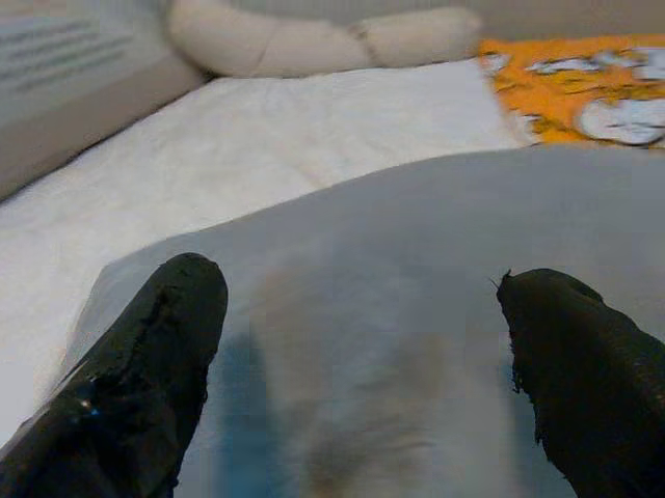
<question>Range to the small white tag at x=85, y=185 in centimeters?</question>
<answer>The camera can't see the small white tag from here.</answer>
<question>Where in the image can you see a pillow?</question>
<answer>x=374, y=311</answer>
